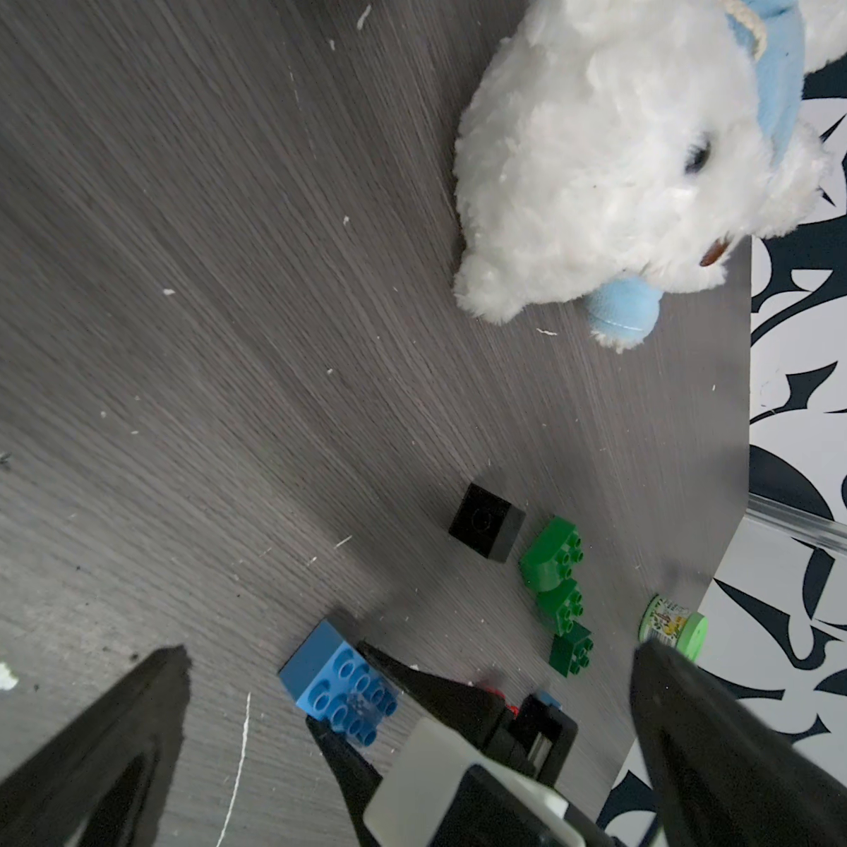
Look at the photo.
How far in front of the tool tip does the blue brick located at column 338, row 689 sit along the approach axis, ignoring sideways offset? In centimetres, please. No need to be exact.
8
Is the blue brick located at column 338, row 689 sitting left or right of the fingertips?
left
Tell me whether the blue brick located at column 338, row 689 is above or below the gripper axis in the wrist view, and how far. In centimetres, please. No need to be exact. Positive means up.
-13
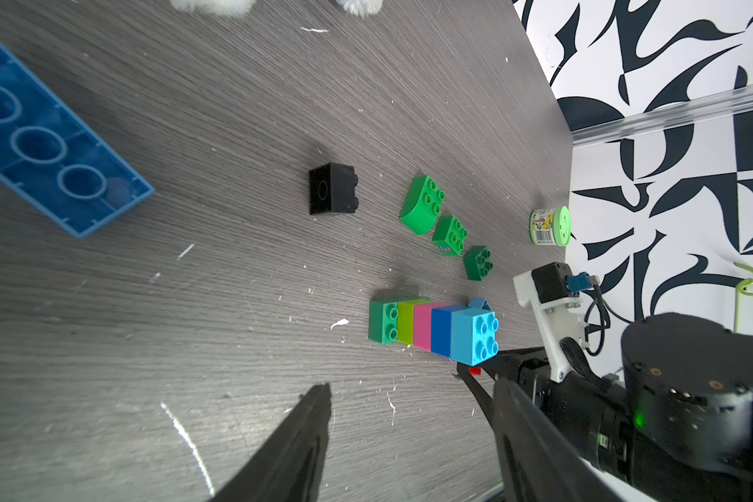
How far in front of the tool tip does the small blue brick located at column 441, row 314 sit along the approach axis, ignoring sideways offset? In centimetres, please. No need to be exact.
10
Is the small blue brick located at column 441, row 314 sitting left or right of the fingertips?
right
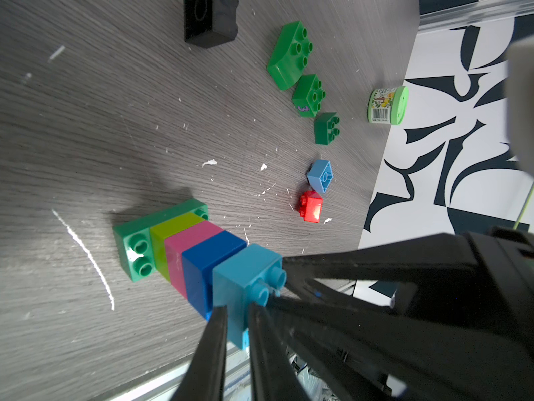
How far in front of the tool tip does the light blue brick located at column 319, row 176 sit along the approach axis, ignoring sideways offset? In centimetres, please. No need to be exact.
22
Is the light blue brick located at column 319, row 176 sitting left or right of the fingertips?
right
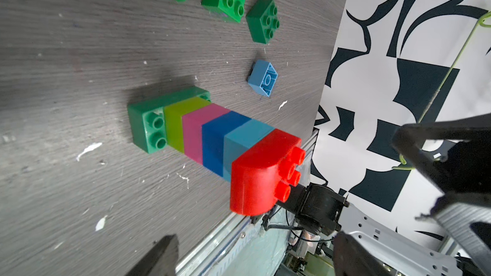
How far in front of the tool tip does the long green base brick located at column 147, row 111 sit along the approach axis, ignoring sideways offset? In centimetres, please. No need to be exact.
7
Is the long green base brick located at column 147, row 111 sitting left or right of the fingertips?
left
